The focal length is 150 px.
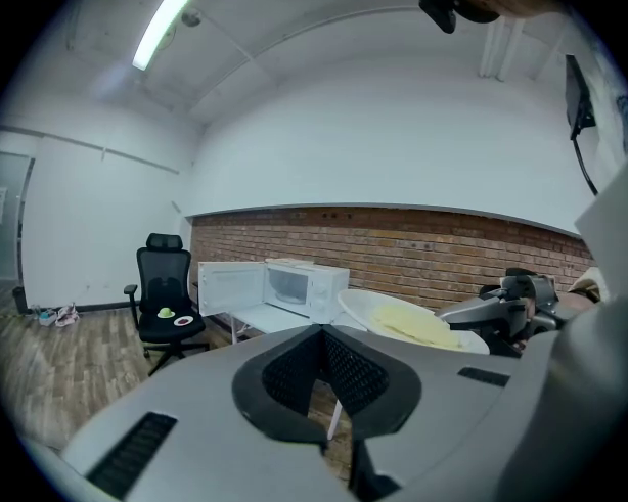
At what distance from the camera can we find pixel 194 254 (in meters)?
2.15

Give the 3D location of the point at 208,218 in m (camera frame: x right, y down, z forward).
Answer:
(-1.531, -0.468, 1.975)

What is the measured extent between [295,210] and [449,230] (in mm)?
1174

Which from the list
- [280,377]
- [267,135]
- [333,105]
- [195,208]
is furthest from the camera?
[195,208]

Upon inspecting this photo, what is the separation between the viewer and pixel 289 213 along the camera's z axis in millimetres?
1327

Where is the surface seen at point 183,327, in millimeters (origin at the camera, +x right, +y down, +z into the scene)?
(-975, 573, 894)

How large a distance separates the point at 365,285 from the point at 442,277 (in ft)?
1.69

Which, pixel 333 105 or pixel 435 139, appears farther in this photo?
pixel 333 105

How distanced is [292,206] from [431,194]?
3.194 ft

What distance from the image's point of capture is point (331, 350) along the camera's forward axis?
0.295ft

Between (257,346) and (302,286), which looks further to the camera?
(302,286)

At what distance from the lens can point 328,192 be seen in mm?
1019

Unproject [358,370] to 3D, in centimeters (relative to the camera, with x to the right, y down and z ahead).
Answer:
(2.2, 6.2, 6.6)

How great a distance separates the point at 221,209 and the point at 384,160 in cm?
168.0

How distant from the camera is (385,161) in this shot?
2.774 ft

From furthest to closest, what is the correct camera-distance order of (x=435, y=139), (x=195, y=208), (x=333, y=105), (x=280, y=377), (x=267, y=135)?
1. (x=195, y=208)
2. (x=267, y=135)
3. (x=333, y=105)
4. (x=435, y=139)
5. (x=280, y=377)

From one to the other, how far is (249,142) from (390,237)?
1.75 meters

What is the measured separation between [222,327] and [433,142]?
8.933 feet

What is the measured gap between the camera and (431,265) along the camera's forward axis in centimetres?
84.2

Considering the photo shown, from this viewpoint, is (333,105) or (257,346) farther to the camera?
(333,105)

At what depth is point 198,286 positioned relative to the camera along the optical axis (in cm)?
60.6

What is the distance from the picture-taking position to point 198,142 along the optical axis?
6.856ft

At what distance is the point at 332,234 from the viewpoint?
1.15 meters
